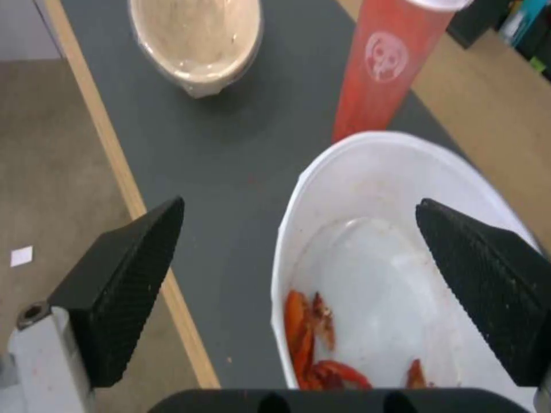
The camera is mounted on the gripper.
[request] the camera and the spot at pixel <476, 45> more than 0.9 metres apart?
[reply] No.
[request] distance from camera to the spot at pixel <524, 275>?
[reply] Approximately 7.2 centimetres.
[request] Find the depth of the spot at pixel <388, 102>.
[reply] Depth: 28.3 centimetres.
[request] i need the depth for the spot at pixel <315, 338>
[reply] It's roughly 27.1 centimetres from the lens.
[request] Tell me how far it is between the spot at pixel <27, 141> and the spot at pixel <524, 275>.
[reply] About 153.9 centimetres apart.
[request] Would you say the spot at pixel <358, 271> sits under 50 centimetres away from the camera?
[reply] Yes.
